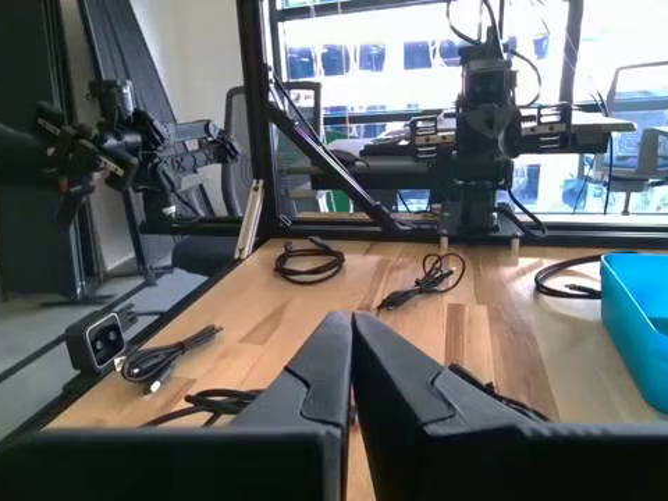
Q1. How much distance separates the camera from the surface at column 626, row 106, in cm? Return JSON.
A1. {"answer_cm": 294.1}

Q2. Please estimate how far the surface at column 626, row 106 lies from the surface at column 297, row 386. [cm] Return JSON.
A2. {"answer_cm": 355.1}

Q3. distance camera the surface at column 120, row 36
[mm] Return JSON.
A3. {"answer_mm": 2531}

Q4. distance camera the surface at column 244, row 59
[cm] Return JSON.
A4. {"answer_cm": 73.1}

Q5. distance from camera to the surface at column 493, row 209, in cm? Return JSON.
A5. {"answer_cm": 73.3}

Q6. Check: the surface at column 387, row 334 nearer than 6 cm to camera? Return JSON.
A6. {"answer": false}

